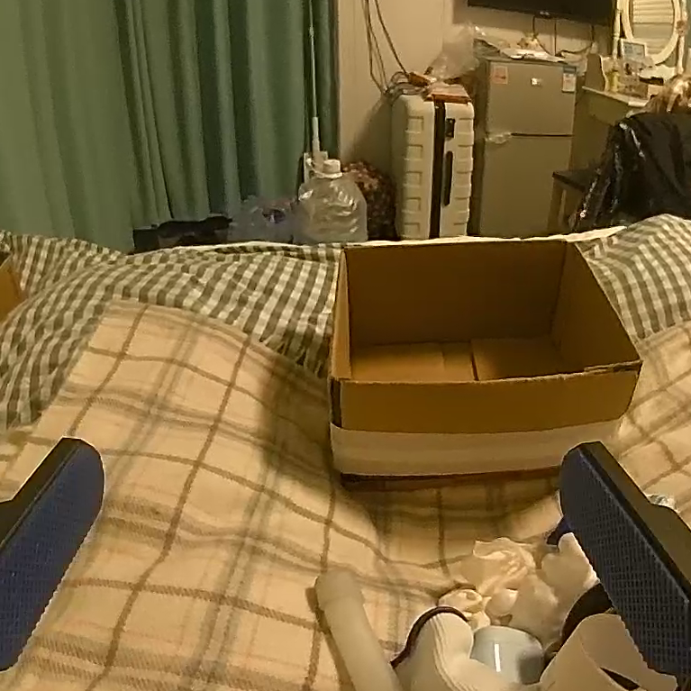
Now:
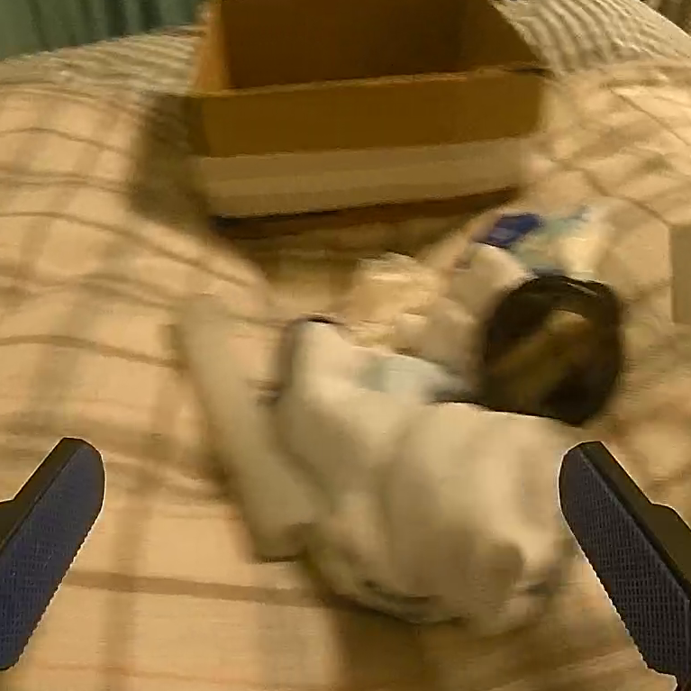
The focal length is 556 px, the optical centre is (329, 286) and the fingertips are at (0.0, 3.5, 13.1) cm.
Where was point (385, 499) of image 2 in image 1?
out of view
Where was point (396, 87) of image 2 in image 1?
[508, 385]
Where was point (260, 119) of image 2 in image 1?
[388, 403]
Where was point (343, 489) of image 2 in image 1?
out of view
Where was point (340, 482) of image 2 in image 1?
out of view
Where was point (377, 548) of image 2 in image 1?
out of view
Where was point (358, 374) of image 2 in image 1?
[469, 649]
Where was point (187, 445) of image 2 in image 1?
out of view
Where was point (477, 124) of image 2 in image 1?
[574, 413]
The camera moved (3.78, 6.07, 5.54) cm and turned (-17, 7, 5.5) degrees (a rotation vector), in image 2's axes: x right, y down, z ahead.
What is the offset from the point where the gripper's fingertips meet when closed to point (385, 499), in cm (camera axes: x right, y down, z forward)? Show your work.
In image 1: out of view, so can't triangulate
Estimated depth ≈ 14.7 cm
Right of the camera ≈ 1.6 cm
Down from the camera ≈ 6.0 cm
Offset = (right, down, depth) − fingertips = (1.6, 6.0, 14.7) − (0.0, 3.5, 13.1) = (1.6, 2.5, 1.6) cm
Between the fingers? no
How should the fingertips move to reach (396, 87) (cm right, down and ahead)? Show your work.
In image 1: (508, 385)
Lens distortion: too large to triangulate
Estimated depth ≈ 28.7 cm
Right of the camera ≈ 3.7 cm
Down from the camera ≈ -10.8 cm
Offset = (right, down, depth) − fingertips = (3.7, -10.8, 28.7) − (0.0, 3.5, 13.1) = (3.7, -14.3, 15.6) cm
Between the fingers? no
